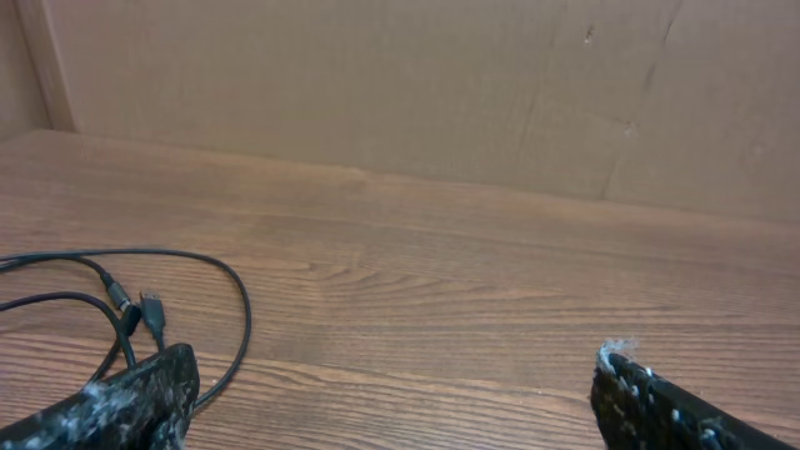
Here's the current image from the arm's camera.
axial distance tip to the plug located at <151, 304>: 7 inches.
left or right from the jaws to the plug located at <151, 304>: Left.
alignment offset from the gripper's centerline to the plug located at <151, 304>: Left: 8 inches / down: 5 inches.
